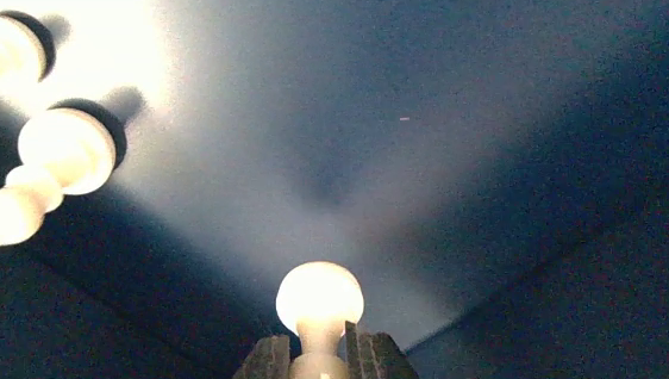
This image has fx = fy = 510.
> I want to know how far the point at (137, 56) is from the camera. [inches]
4.1
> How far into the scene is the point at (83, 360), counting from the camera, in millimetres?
121
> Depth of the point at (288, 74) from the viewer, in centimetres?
10.8
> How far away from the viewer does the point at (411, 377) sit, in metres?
0.074
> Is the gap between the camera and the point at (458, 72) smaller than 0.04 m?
no
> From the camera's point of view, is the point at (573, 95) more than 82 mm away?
yes
